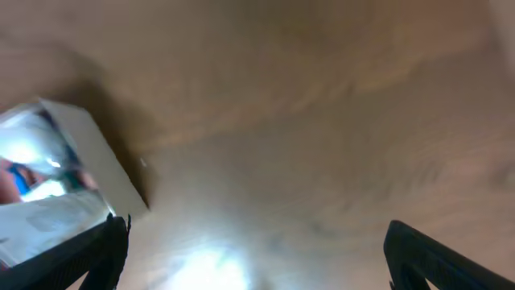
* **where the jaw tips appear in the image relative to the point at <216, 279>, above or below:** Above.
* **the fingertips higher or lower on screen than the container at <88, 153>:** Lower.
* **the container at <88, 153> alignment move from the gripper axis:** Left 22.0 centimetres / down 8.2 centimetres.
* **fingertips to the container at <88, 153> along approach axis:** 23.1 centimetres.
